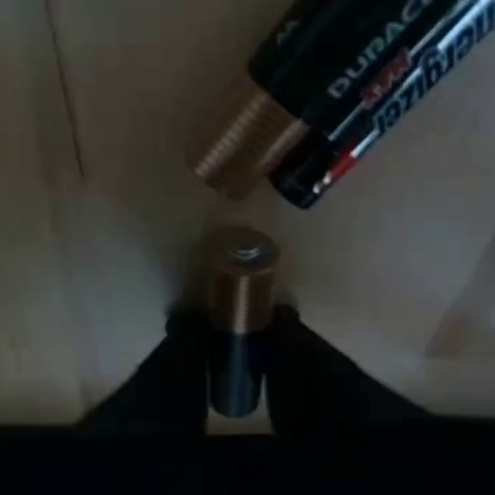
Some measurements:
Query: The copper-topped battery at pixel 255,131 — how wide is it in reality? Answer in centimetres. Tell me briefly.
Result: About 1.5 cm, judging by the image.
